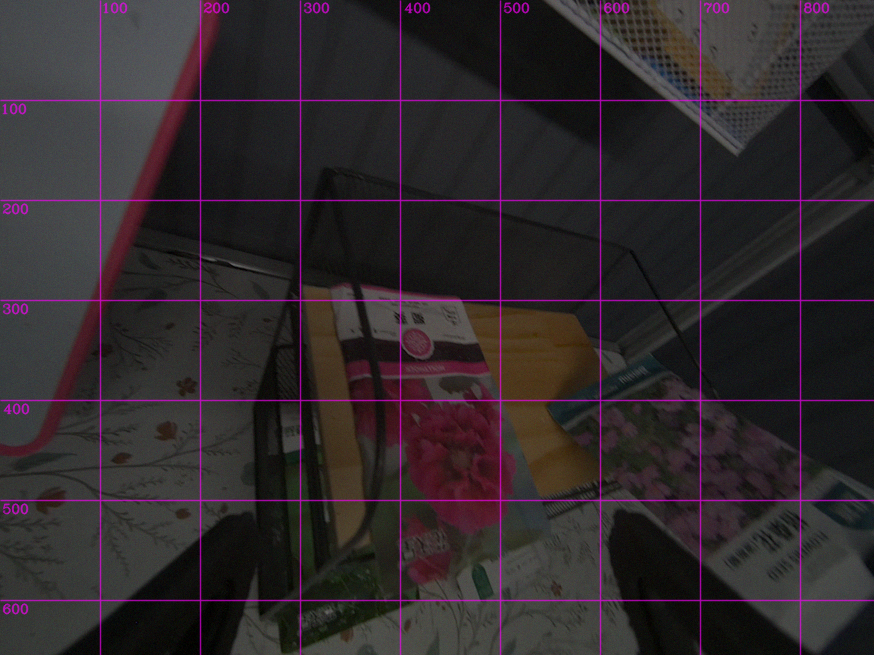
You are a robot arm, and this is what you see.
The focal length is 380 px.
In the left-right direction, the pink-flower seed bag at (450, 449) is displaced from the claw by fourteen millimetres right.
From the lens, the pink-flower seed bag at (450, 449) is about two hundred twenty-seven millimetres away.
